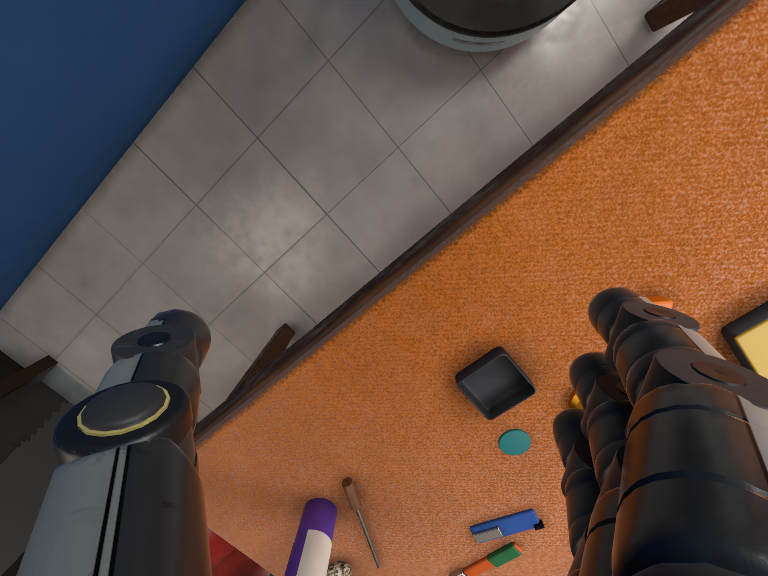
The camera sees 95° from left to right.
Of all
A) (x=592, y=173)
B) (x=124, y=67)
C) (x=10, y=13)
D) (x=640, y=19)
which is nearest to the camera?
(x=592, y=173)

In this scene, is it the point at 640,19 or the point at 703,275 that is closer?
the point at 703,275

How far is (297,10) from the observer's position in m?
1.068

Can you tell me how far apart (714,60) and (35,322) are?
2207 mm

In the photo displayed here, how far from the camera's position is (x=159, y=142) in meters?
1.217

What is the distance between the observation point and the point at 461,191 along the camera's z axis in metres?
1.225

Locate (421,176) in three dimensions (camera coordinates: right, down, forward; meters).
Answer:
(0.130, -0.385, 1.214)

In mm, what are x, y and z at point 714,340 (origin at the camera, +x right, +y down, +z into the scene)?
(542, 86, 576)

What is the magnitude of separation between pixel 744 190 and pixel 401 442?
2.200 ft

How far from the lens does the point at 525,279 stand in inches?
21.90

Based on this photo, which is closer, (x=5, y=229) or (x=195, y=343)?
(x=195, y=343)

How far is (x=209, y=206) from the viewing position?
4.216 feet

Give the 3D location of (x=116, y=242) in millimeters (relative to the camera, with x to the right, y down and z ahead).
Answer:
(-1027, -175, 1350)

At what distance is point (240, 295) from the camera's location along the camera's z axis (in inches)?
55.15

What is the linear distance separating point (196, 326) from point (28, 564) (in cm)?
9.4

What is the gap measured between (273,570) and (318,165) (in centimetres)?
115.8

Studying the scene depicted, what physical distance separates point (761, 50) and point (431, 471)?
807 mm

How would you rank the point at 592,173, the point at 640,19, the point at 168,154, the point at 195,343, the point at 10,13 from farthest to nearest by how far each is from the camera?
1. the point at 168,154
2. the point at 640,19
3. the point at 10,13
4. the point at 592,173
5. the point at 195,343

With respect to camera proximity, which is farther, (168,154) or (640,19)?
(168,154)

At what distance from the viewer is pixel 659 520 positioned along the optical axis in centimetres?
4.7

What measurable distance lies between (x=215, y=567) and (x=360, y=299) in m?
1.304

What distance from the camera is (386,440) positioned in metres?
0.680

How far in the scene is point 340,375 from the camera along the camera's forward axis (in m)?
0.634
